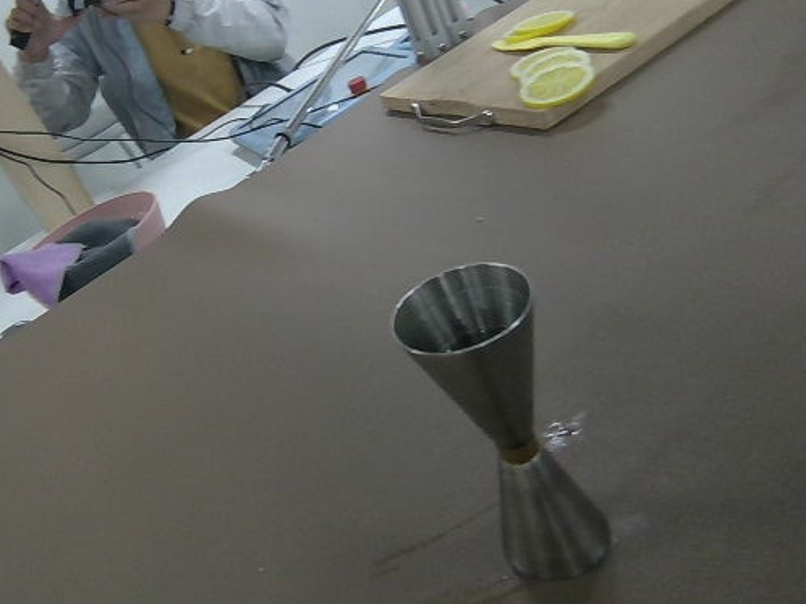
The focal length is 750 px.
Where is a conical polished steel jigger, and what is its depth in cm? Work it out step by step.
Pixel: (462, 324)
Edges: (449, 270), (550, 578)
Span in pixels = √((550 - 449)² + (578 - 270)²) = 324 px
Real span ≈ 12.2 cm
Distance = focal length × real span / span in pixels = 750 × 12.2 / 324 = 28.2 cm
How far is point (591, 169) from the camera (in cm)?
51.4
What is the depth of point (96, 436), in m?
0.501
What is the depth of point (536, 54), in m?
0.675
